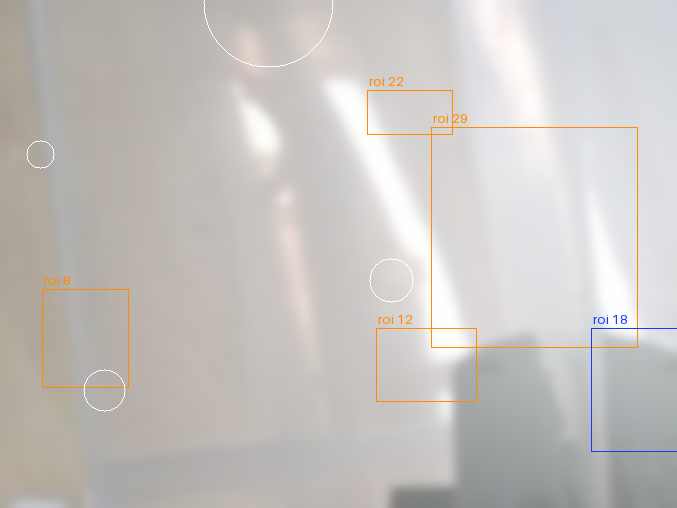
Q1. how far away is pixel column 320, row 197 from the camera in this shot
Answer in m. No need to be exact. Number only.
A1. 0.32

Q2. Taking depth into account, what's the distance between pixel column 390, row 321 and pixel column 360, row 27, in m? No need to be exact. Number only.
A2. 0.10

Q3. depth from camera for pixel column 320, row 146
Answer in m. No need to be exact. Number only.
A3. 0.33

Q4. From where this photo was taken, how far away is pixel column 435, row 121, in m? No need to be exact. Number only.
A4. 0.34

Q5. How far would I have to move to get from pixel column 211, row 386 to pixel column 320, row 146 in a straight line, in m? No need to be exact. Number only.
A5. 0.08

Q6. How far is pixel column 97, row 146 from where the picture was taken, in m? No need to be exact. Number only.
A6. 0.31

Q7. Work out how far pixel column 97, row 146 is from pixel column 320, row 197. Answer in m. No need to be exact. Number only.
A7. 0.06

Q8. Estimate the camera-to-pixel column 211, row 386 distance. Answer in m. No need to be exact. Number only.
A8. 0.29

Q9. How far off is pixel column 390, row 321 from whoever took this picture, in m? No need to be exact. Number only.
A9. 0.31

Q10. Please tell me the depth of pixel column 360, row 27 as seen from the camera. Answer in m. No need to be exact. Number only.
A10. 0.35

